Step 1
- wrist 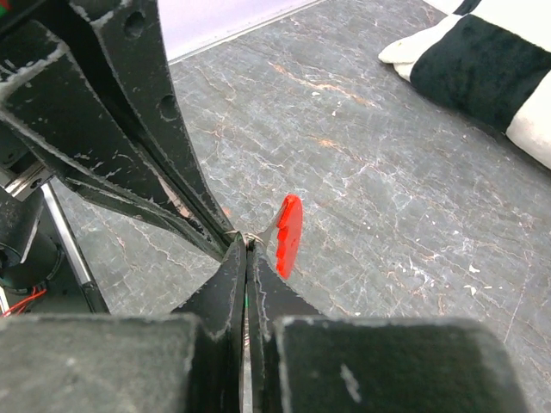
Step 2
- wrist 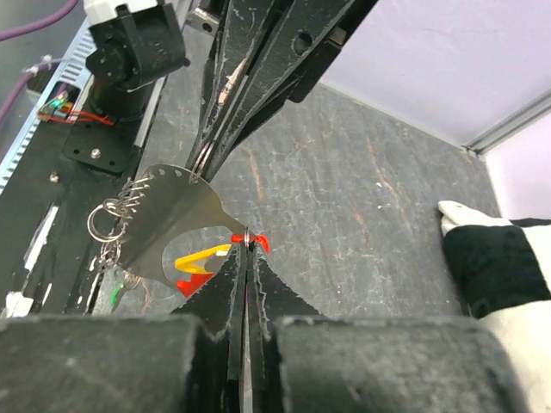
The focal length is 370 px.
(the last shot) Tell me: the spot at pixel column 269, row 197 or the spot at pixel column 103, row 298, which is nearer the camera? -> the spot at pixel column 103, row 298
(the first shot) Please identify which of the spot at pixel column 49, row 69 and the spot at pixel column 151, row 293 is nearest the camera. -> the spot at pixel column 49, row 69
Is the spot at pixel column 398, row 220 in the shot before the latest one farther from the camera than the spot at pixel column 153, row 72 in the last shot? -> yep
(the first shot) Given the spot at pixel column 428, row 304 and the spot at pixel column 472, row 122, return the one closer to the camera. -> the spot at pixel column 428, row 304
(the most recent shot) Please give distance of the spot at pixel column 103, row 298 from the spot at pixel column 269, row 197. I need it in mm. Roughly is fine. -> 249 mm
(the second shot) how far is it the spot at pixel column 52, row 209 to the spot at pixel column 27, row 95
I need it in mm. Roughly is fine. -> 152 mm
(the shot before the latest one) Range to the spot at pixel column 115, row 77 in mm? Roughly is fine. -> 100 mm
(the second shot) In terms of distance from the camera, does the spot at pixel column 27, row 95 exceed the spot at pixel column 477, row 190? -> nope
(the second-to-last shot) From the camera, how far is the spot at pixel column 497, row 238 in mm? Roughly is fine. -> 439 mm
